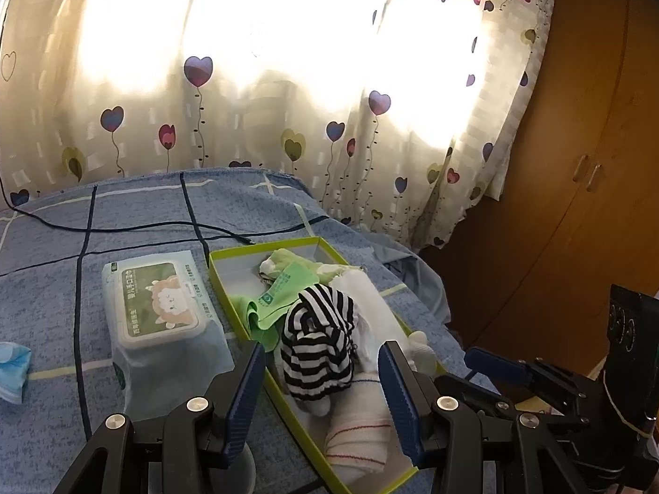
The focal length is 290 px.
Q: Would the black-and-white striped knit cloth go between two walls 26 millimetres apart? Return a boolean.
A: False
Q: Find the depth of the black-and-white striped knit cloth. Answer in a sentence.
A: The depth is 192 millimetres.
